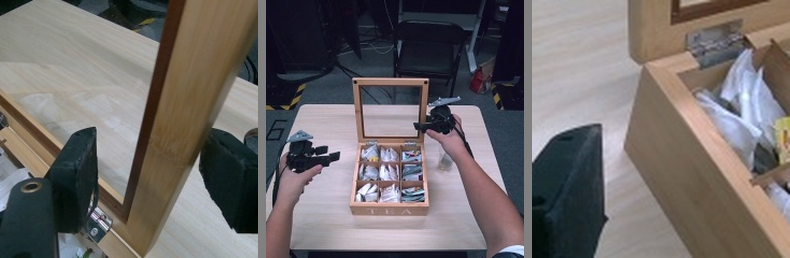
How do the spot at (671, 77) and the spot at (613, 52) compare, which is closer to the camera? Answer in a sentence.
Answer:
That would be the spot at (671, 77).
Which object lies further away from the lens, the spot at (757, 205) or the spot at (769, 109)? Answer in a sentence.
Answer:
The spot at (769, 109) is the more distant one.
Work out how far the spot at (588, 24) is from the camera's viewpoint. Tell me briefly.
Answer:
Approximately 34.9 cm.
At what distance from the camera does the spot at (548, 11) appear? Answer in a sentence.
Answer:
The depth is 34.9 cm.
is the spot at (663, 180) further away than 10 cm from cam
True or false?
Answer:
True.
